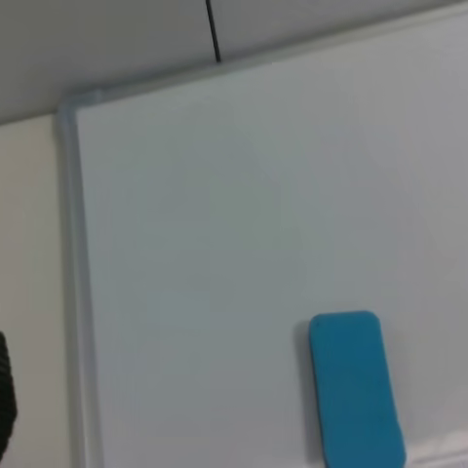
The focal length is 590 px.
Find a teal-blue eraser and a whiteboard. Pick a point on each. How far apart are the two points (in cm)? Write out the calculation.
Teal-blue eraser: at (360, 428), depth ~ 40.7 cm
Whiteboard: at (280, 190), depth ~ 49.3 cm
Difference in the image plane ~ 17.4 cm
Depth difference = 49.3 - 40.7 = 8.6 cm
Distance = sqrt(difference in the image plane**2 + depth difference**2) = sqrt(17.4**2 + 8.6**2) = 19.4 cm
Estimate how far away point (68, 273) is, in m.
0.496
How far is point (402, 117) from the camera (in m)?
0.504
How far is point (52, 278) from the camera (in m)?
0.495
